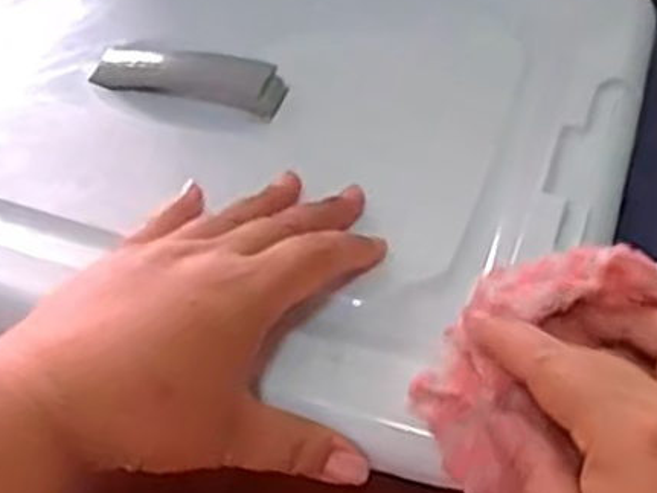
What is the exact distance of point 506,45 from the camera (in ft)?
1.716

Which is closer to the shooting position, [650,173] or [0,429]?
[0,429]

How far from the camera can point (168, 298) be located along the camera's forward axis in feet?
1.186

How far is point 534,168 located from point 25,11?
0.292 meters

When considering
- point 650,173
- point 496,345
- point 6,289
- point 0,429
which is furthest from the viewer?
point 650,173

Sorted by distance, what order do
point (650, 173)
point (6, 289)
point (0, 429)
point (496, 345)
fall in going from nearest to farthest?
point (0, 429)
point (496, 345)
point (6, 289)
point (650, 173)

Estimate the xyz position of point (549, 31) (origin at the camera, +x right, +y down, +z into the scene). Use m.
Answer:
(0.115, -0.112, 0.517)

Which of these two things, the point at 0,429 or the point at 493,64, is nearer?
the point at 0,429

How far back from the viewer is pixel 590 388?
33.6 cm

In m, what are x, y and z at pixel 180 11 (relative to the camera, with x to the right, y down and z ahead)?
(-0.084, -0.133, 0.561)

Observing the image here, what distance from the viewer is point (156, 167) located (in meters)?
0.483

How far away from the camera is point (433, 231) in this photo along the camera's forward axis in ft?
1.472

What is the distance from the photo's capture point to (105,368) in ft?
1.111

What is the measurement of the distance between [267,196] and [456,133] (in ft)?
0.339

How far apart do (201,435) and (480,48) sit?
0.270 meters

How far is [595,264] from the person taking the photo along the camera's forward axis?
14.89 inches

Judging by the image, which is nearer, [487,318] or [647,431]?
[647,431]

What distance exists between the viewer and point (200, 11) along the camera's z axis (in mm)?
562

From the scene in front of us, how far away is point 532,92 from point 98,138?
21.6 centimetres

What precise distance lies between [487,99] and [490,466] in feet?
0.653

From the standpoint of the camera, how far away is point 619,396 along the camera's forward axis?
0.334 m

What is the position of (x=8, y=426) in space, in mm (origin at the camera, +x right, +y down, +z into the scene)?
(-99, 55, 318)

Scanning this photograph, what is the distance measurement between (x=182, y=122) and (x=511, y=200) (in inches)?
6.59
